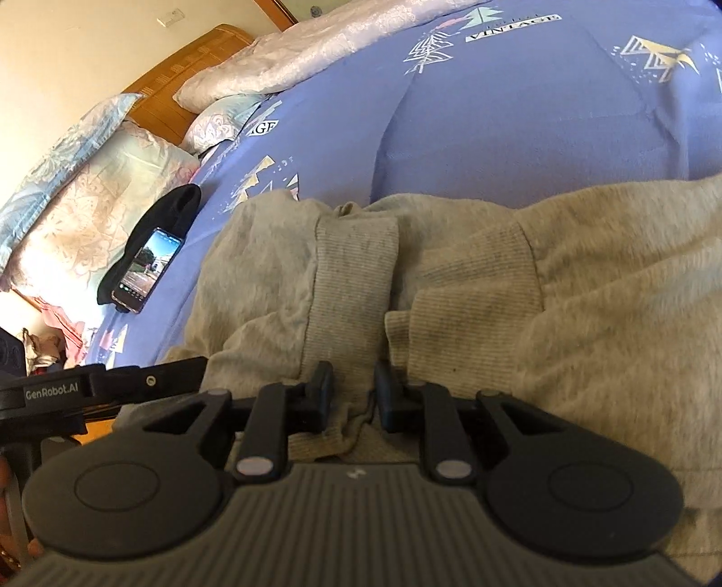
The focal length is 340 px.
**Could you check if the point at 195,244 is closer to the camera than 110 cm?**
yes

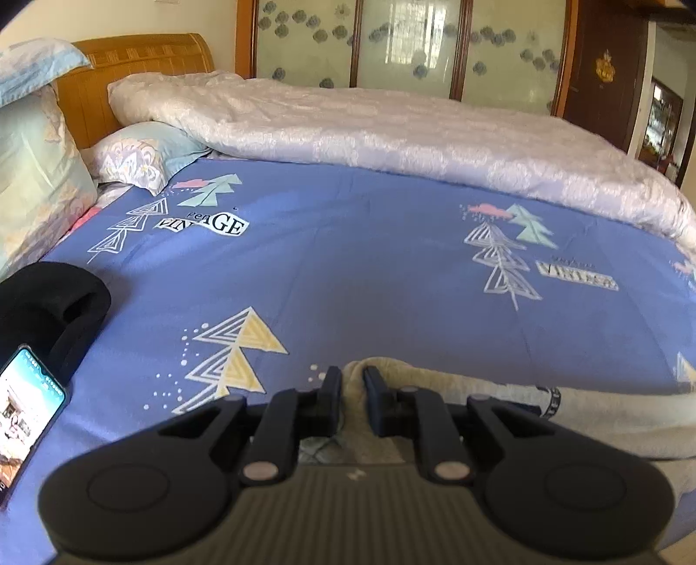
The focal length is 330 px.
**Could you check if the point at 264,187 is closer to the camera than 100 cm?**
yes

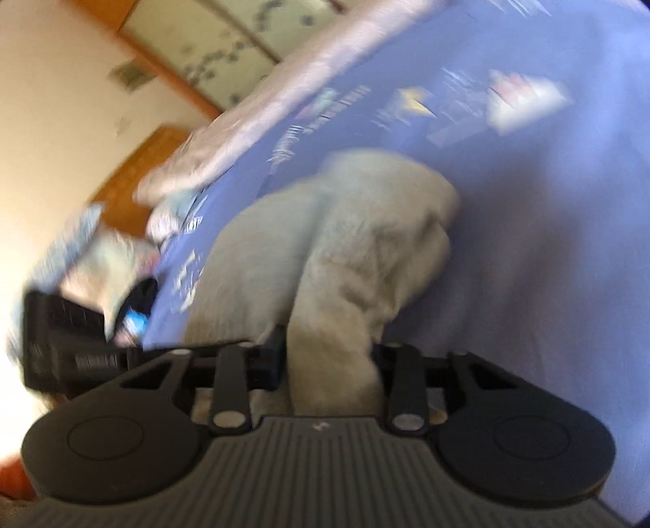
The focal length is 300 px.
**Could you check if the point at 488,247 is closer to the camera than 11 cm?**
no

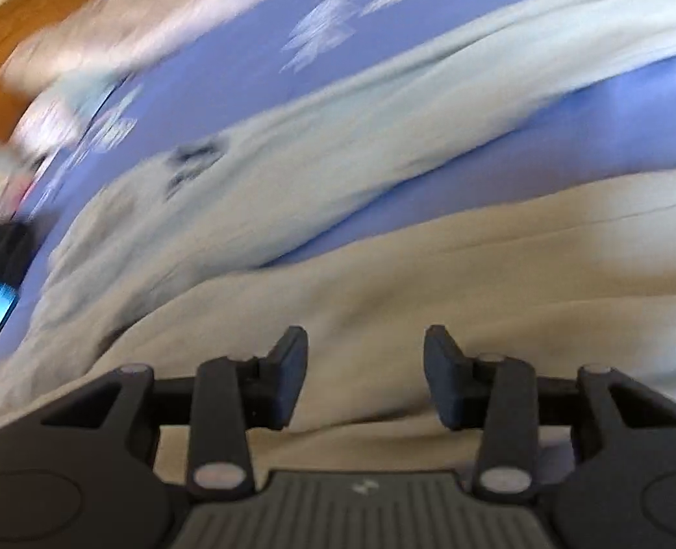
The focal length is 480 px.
**Could you check if the point at 142,420 is closer to the camera than 4.4 cm?**
no

